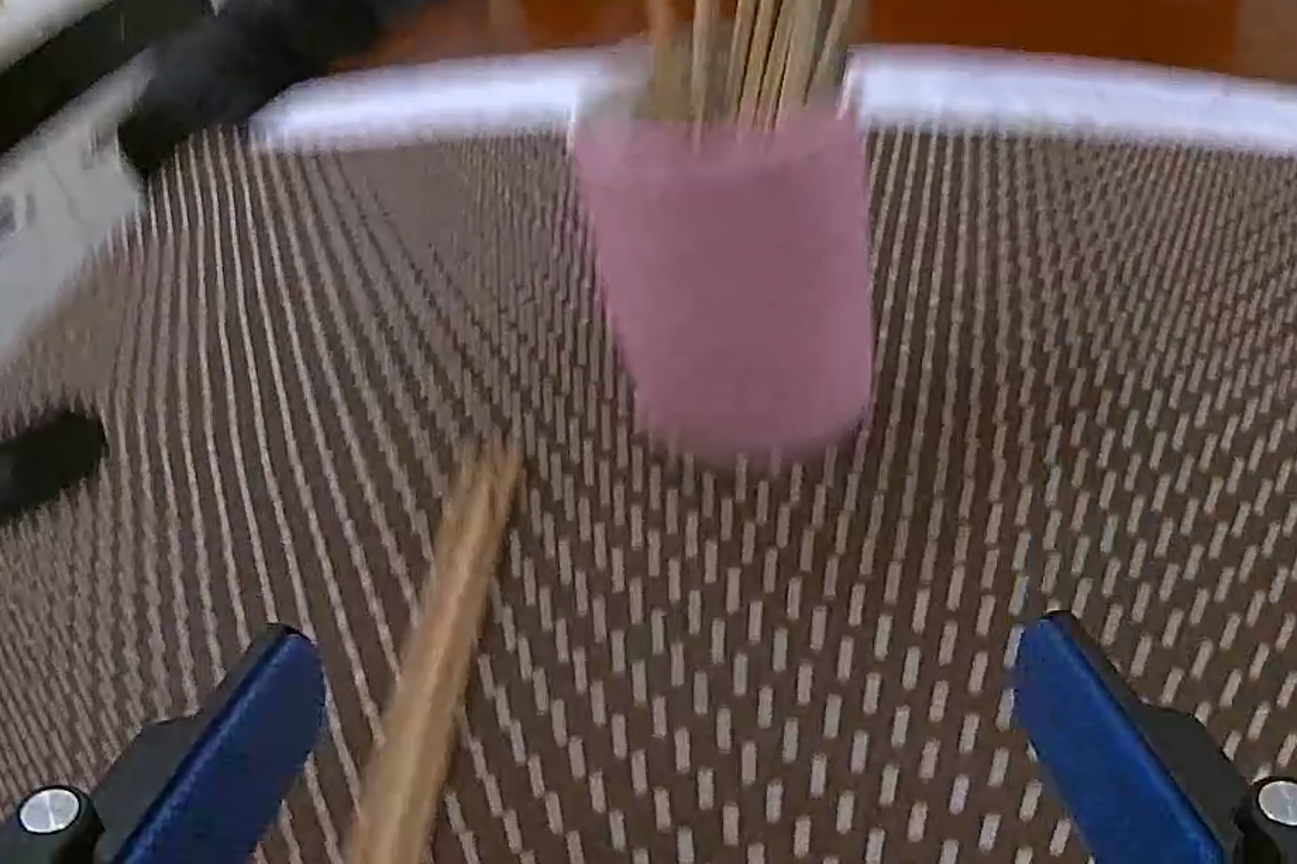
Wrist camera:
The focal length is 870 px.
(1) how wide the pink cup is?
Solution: around 7.7 centimetres
